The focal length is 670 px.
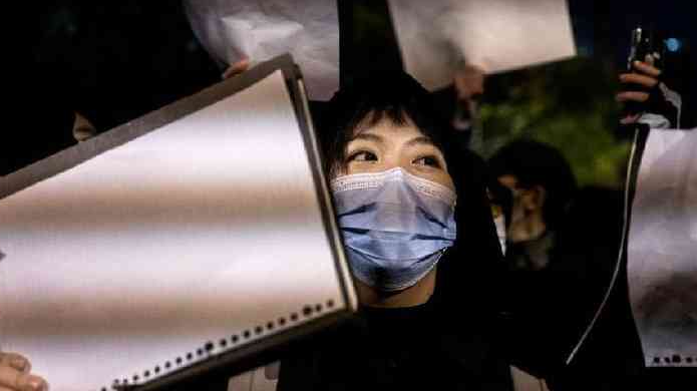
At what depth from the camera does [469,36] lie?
135 inches

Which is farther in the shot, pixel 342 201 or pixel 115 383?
pixel 342 201

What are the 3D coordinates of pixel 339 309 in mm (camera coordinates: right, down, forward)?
(-18, 224, 1313)

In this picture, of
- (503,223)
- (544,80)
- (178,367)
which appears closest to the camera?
(178,367)

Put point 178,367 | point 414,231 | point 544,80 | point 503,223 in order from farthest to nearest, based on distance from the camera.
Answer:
point 544,80
point 503,223
point 414,231
point 178,367

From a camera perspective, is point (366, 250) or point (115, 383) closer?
point (115, 383)

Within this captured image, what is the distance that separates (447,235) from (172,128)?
1041 mm

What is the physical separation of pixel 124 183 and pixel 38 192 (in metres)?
0.23

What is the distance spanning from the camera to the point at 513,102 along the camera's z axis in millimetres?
11810

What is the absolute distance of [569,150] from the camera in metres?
13.3

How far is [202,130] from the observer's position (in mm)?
1516

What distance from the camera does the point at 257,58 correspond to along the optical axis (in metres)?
2.39

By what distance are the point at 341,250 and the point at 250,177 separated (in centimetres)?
27

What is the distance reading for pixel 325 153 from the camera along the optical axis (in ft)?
7.66

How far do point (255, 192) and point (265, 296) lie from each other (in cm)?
22

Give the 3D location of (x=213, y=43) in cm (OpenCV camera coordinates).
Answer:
(-50, -56, 250)

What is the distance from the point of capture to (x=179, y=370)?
142 centimetres

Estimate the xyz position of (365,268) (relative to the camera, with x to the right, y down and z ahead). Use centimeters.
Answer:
(6, 24, 216)

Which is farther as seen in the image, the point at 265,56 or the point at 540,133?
the point at 540,133

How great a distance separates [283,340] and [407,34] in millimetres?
2437

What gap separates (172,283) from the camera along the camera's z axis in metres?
1.48

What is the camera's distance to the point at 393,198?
6.96 feet

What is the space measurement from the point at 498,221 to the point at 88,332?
6.91 ft
